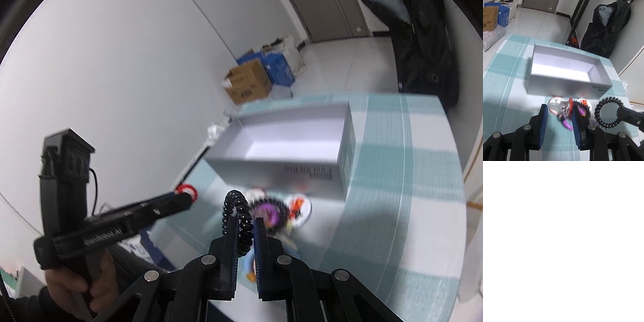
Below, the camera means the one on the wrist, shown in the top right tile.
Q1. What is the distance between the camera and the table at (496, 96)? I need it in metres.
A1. 0.168 m.

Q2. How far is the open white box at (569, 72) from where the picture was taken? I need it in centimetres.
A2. 28.2 cm.

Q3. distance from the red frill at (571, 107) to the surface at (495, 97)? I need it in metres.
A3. 0.150 m.

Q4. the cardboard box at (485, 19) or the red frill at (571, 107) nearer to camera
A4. The red frill.

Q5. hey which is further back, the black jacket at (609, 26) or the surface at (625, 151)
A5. The black jacket at (609, 26).

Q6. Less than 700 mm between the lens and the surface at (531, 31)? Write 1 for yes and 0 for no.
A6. 0

